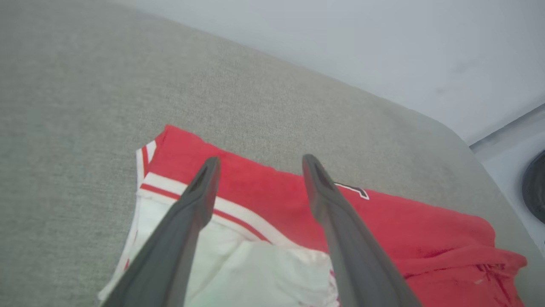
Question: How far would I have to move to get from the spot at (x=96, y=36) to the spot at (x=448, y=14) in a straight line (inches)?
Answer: 29.3

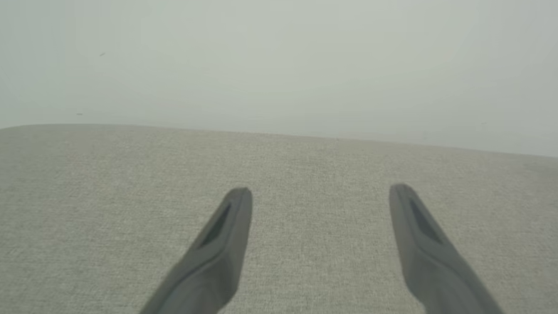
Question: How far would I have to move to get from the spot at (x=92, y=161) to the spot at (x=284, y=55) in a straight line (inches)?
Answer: 13.6

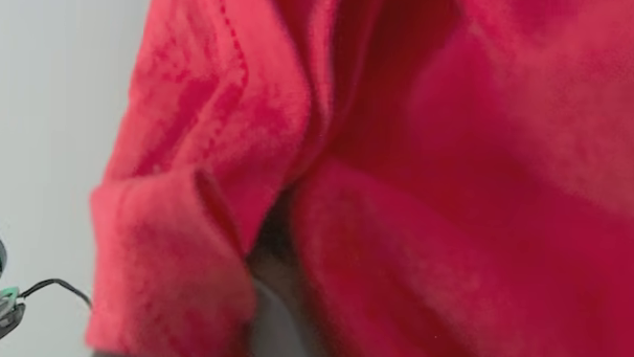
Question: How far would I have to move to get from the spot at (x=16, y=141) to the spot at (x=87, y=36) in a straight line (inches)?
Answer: 7.4

